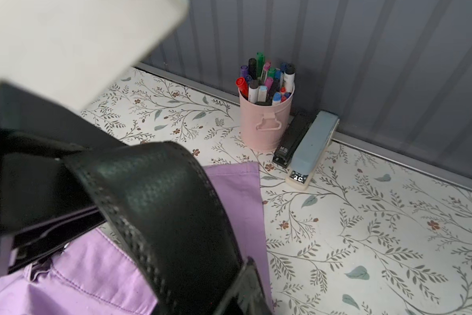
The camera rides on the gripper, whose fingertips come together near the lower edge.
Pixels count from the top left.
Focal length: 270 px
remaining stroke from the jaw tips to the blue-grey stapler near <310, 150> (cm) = 33.1
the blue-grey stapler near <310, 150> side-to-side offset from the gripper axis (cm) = right: 15.5
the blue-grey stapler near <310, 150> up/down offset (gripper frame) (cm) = down: 9.4
